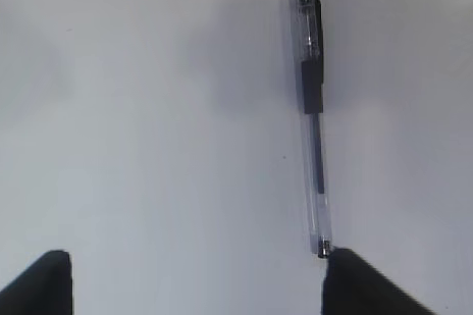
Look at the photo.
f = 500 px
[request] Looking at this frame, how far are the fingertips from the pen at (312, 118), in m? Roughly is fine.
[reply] Approximately 0.19 meters.
